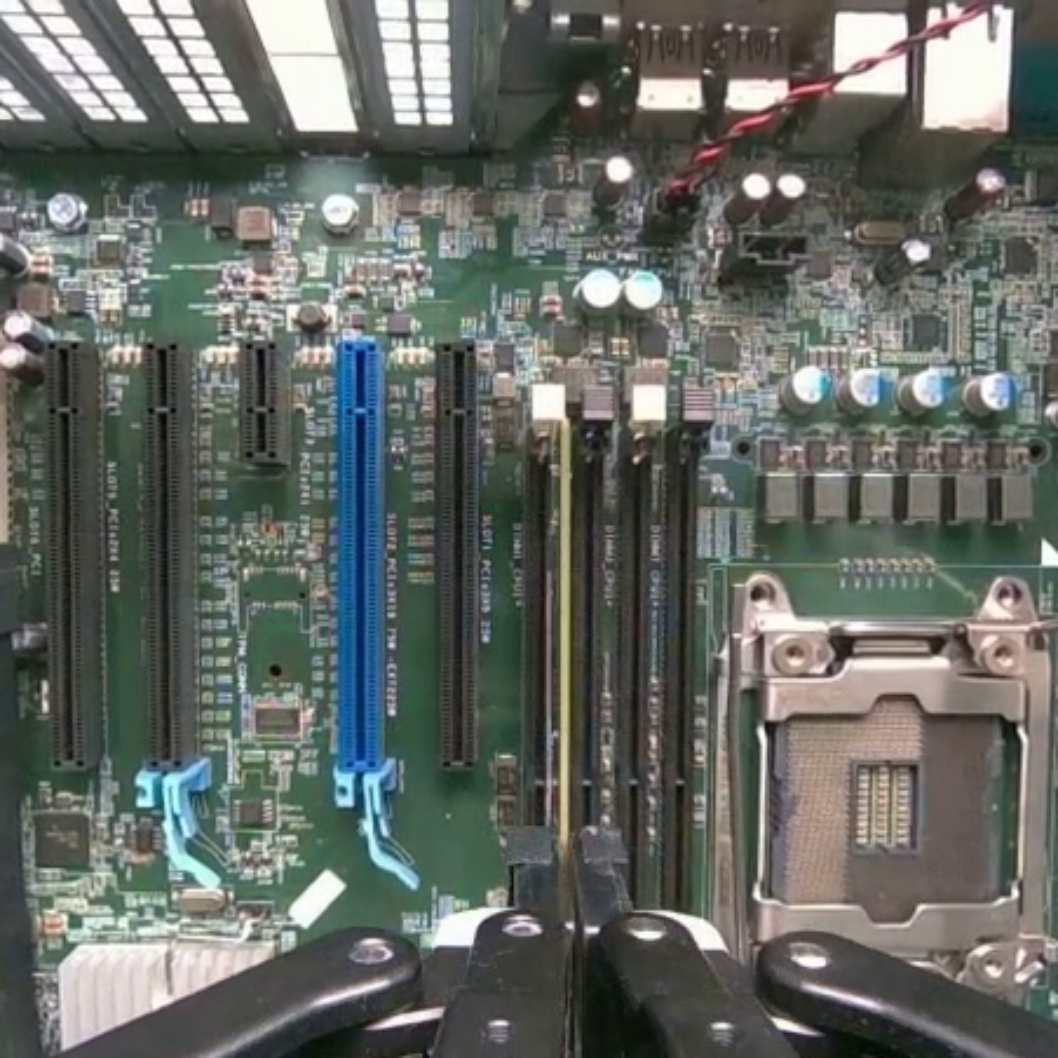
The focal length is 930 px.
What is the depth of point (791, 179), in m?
0.192
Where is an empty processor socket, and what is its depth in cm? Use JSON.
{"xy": [887, 796], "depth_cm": 20.7}
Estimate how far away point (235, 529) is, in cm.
20.3
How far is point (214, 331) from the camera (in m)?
0.201
